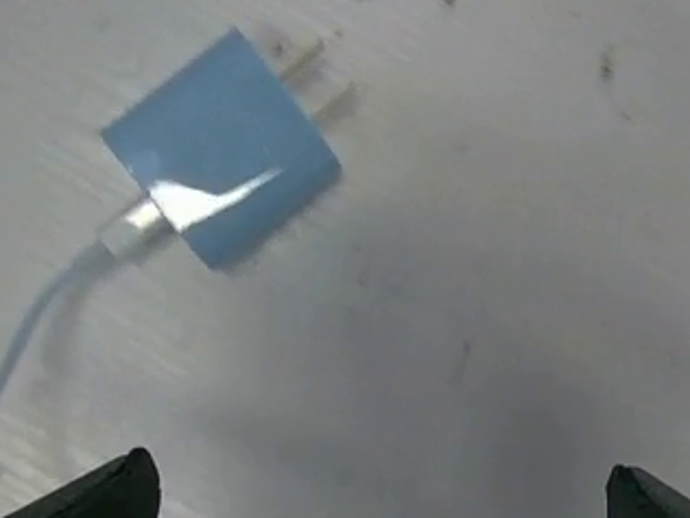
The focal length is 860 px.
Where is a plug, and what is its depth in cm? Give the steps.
Location: (225, 154)
Opposite edges: (164, 84), (279, 227)
Span in pixels = sqrt((279 - 164)**2 + (227 - 84)**2) = 184 px
Physical span ~ 4.2 cm
Distance = focal length * physical span / span in pixels = 860 * 4.2 / 184 = 19.6 cm
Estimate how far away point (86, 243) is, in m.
0.226
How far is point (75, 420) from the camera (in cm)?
23.2
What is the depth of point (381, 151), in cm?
23.2
